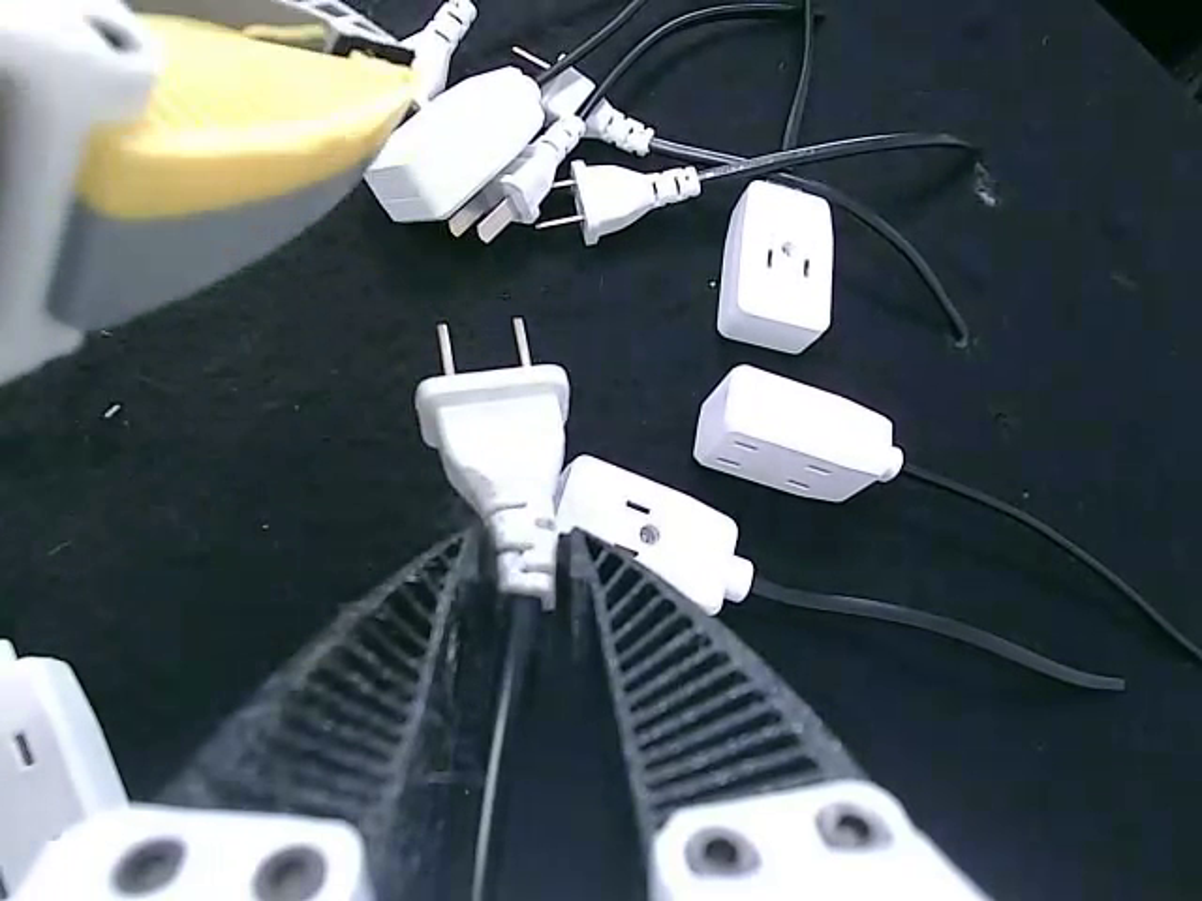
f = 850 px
Input: In camera-relative terms, what left/right, up/down and forward/back movement carries the white outlet block at <797, 434> to the position of the two-prong plug at <493, 423>? [cm] Use signs: + is right and down and forward. Format: JSON
Output: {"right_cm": -6.9, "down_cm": -0.1, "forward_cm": -9.4}
Input: Measured against the two-prong plug, does the square outlet socket sit left or right in the frame? Format: JSON
Output: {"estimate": "right"}
Input: Moving the square outlet socket toward the white outlet block at <797, 434>: up or down, as seen in the picture? Format: JSON
Output: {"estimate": "down"}
Input: If the gripper fingers can only open to 8 cm, is the square outlet socket too wide to fit between them? Format: JSON
Output: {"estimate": false}
Input: Imagine the robot picked up the two-prong plug and placed it at the square outlet socket. Would it have moved the object closer to the camera or farther from the camera? Format: JSON
Output: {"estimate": "farther"}
